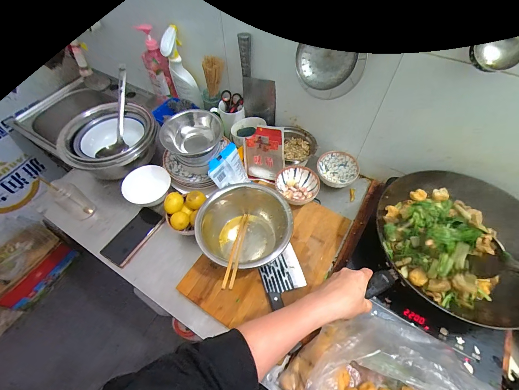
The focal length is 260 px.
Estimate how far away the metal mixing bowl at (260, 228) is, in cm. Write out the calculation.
Edge pixels: (194, 225), (293, 225)
True size: about 23.3 cm
Apparent size = 293 - 194 = 99 px
Depth = focal length * true size / apparent size = 260 * 23.3 / 99 = 61.2 cm
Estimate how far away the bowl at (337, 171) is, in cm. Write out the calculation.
Edge pixels: (316, 169), (359, 169)
True size: about 12.5 cm
Apparent size = 359 - 316 = 43 px
Depth = focal length * true size / apparent size = 260 * 12.5 / 43 = 75.6 cm
